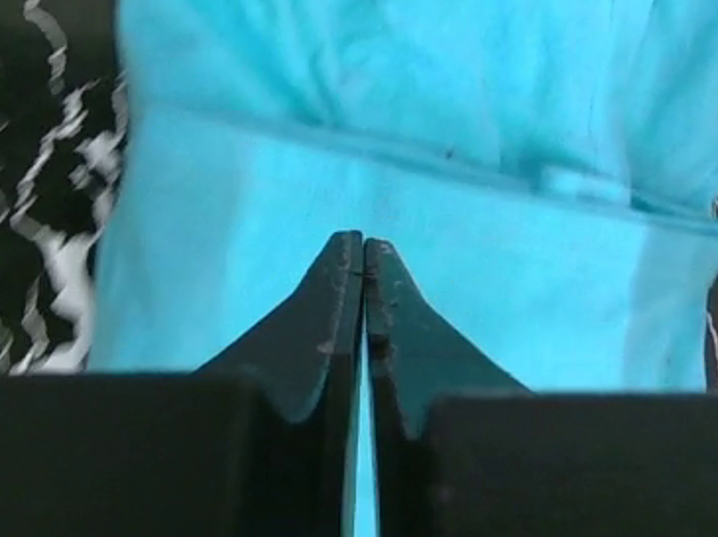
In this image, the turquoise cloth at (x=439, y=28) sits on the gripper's right.
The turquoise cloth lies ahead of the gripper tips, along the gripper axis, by 4.3 in.
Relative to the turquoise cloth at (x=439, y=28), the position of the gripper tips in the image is lower.
